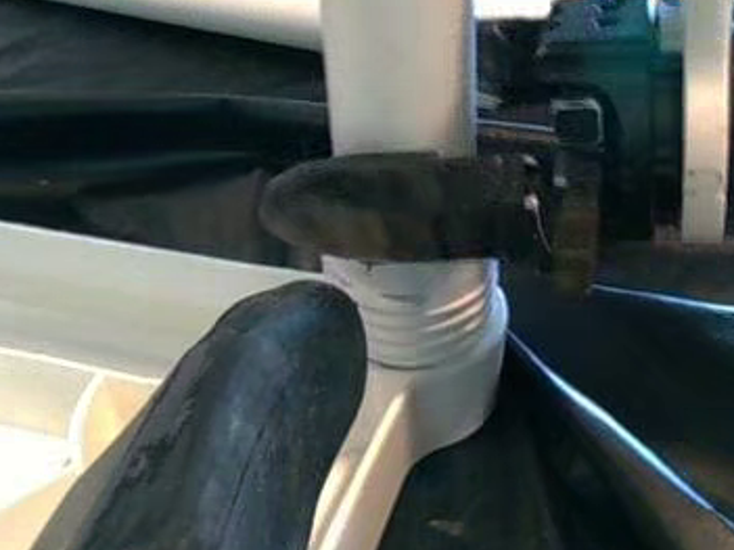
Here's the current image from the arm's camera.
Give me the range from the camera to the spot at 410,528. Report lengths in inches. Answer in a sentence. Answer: I'd estimate 9.1 in.
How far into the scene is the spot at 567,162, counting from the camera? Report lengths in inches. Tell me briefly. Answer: Close to 7.8 in.
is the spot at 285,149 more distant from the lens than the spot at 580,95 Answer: Yep.
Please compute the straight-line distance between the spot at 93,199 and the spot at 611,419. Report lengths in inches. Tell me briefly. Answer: Estimated: 9.3 in.
